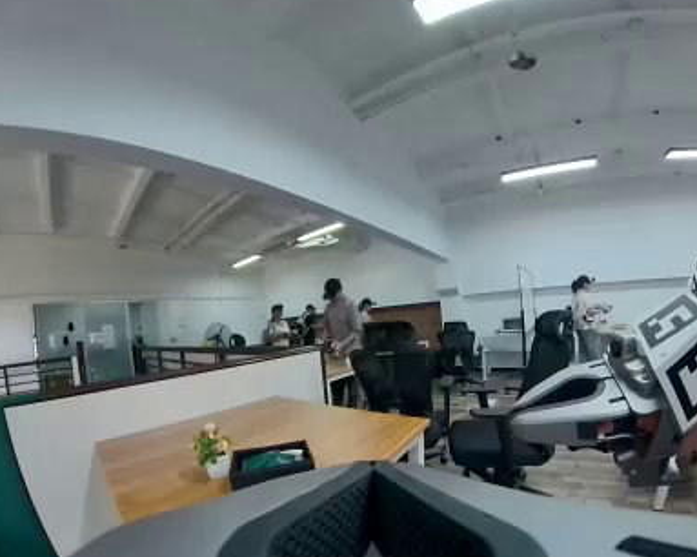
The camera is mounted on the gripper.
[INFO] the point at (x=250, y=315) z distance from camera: 670 centimetres
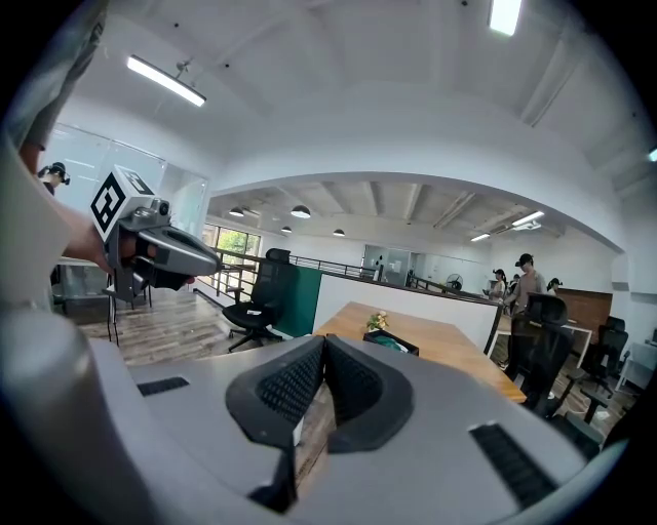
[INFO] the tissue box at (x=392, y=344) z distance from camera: 57 centimetres
